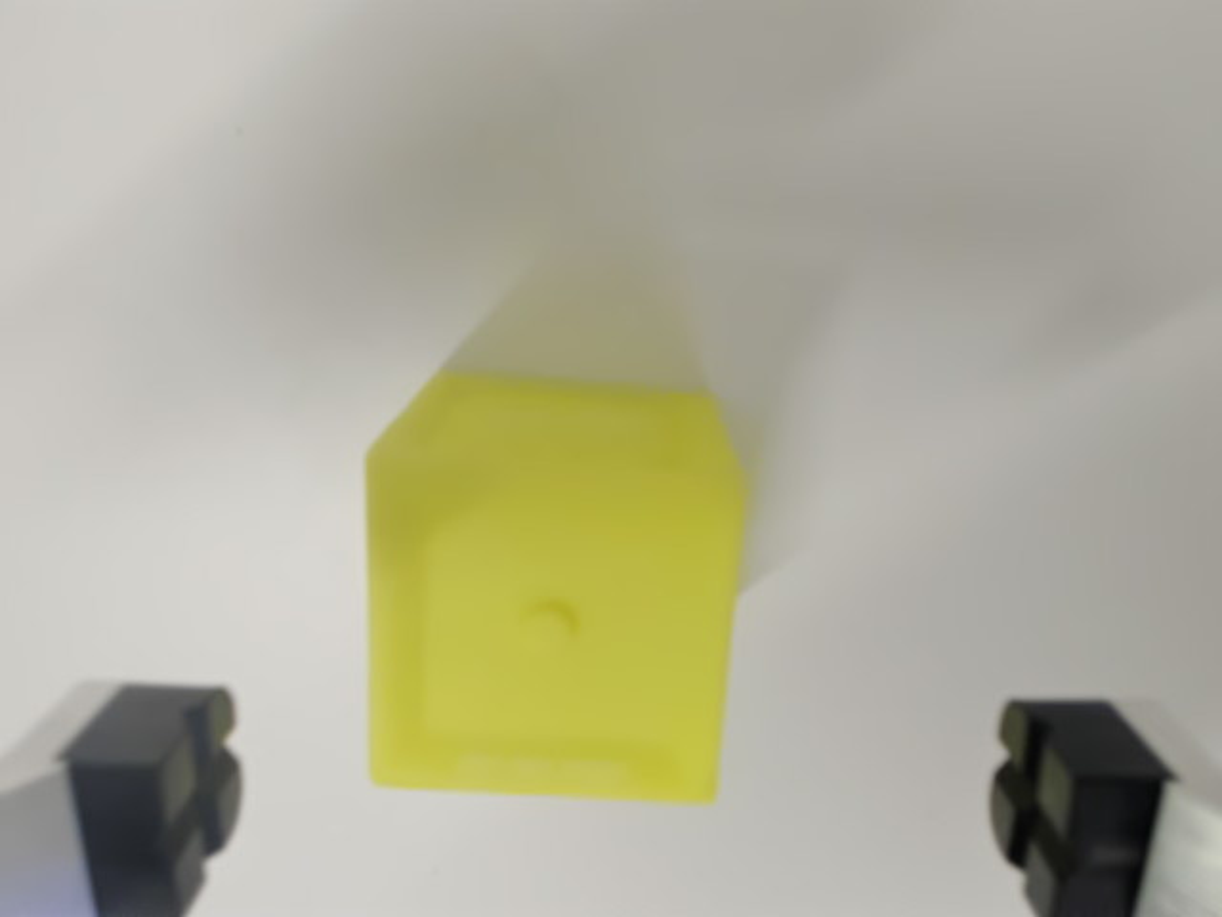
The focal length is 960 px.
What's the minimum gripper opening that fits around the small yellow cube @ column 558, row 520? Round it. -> About 5 cm.
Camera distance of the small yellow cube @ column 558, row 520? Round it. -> I'd say 14 cm.
